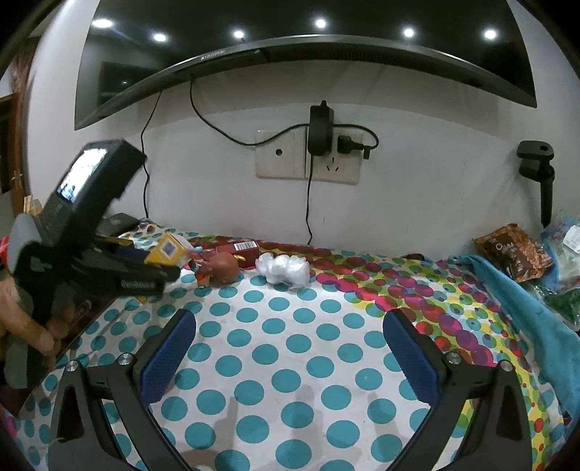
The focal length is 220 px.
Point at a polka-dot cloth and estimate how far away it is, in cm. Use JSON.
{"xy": [286, 378], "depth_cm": 16.8}
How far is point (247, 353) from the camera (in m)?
0.192
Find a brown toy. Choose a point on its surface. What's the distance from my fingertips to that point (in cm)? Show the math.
Where the fingertips would meet: at (291, 307), depth: about 12.9 cm
Brown toy: at (220, 270), depth: about 27.1 cm
Forward = object depth - fingertip depth = 27.1 - 12.9 = 14.2 cm
Right of the fingertips: about -8.8 cm
Down from the fingertips: about -0.6 cm
Straight-line distance = sqrt(forward^2 + right^2 + down^2) = sqrt(14.2^2 + (-8.8)^2 + (-0.6)^2) = 16.7 cm
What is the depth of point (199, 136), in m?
0.361
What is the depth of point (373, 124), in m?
0.286
